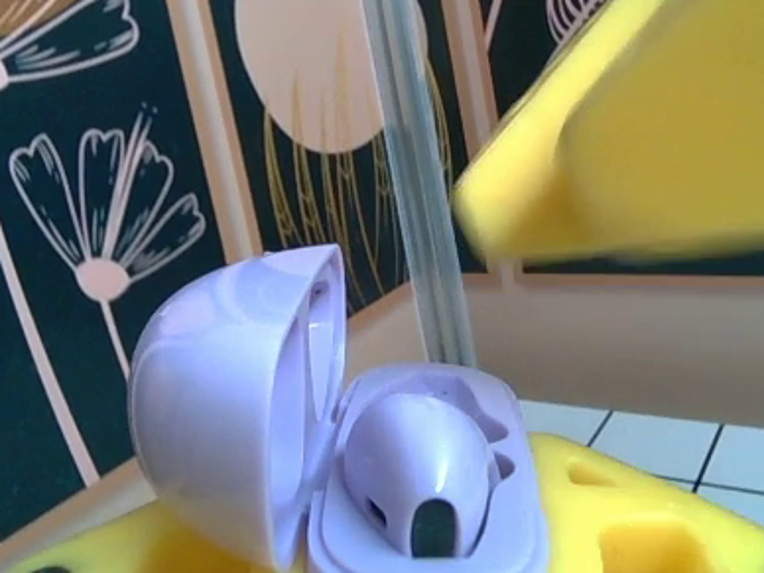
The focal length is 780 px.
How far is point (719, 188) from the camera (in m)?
0.07
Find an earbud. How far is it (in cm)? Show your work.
Location: (422, 471)
Endpoints: (345, 450), (489, 498)
Span in the image = √((489 - 345)² + (498 - 450)²) = 152 px
Actual span ≈ 1.3 cm
Depth = focal length · actual span / span in the image = 780 · 1.3 / 152 = 6.7 cm
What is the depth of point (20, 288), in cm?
50.5
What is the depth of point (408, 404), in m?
0.07
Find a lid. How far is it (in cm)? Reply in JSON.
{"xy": [239, 371], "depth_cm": 6.1}
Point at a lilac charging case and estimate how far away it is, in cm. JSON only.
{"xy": [243, 416], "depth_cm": 5.9}
